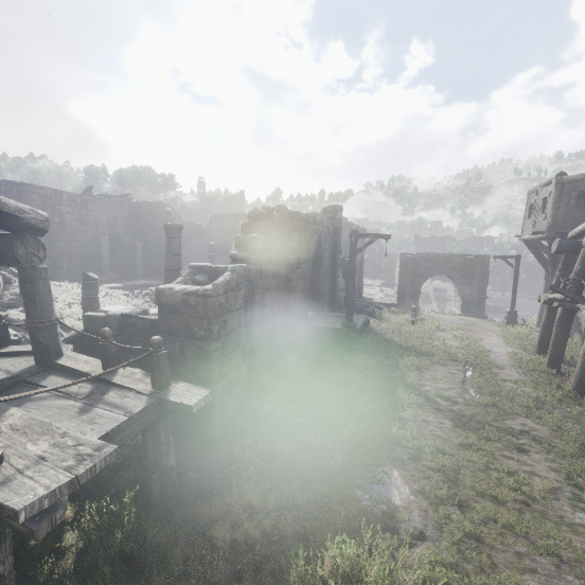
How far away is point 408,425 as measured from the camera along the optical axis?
7.88 meters

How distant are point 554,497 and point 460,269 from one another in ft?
93.9

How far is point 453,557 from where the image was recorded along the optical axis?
457 cm

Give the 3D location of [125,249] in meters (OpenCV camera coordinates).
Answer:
(-15.15, -3.90, 29.88)

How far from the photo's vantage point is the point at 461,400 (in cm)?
943

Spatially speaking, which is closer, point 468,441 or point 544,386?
point 468,441

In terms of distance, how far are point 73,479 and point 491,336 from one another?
1831 cm

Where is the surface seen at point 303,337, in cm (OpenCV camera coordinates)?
(46, 201, 1538)

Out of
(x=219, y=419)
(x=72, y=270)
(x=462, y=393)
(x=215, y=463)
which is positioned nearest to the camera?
(x=215, y=463)

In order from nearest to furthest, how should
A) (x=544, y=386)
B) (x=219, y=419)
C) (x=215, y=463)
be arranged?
1. (x=215, y=463)
2. (x=219, y=419)
3. (x=544, y=386)

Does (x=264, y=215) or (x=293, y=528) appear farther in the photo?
(x=264, y=215)

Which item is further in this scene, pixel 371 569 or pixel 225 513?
pixel 225 513

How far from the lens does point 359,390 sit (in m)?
9.88

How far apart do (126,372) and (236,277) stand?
2895 millimetres

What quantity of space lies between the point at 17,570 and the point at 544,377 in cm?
1340

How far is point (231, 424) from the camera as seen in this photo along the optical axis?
765 cm

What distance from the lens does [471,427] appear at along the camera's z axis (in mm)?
7812

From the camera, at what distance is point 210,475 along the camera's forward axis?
6.08 m

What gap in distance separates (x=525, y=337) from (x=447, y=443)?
14.1m

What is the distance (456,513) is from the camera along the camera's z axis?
17.5 ft

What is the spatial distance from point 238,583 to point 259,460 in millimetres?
2372

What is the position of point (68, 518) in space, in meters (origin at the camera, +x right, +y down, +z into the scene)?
(-3.26, 3.27, 4.88)

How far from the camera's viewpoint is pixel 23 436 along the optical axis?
3901mm
